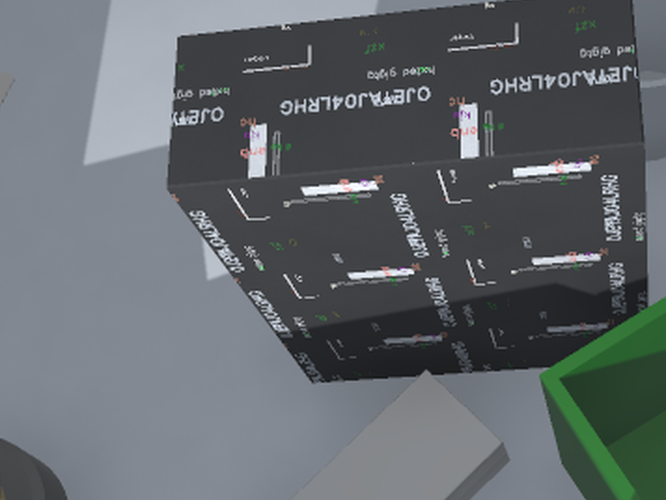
How far into the scene is the surface at (161, 325), counting from the camera in inches? Format: JSON
Answer: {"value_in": 25.6}
Find the real distance, not the image one, between the surface at (153, 290) and the box at (422, 181). (Unit: inches) Format: JSON
Answer: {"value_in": 10.2}
If I drew a straight line from the surface at (161, 325) to the surface at (49, 308), how long would it be in inches? Format: JSON
Answer: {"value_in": 2.4}
Depth estimate for the surface at (319, 73), please. (Unit: inches) Format: JSON
Answer: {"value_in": 17.6}
Which is closer: the box at (422, 181), the surface at (153, 290)? Format: JSON
Answer: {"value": "box at (422, 181)"}
What is the distance between the surface at (484, 437) and the surface at (346, 463), measured point to point in inches? Format: JSON
Answer: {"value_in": 2.4}
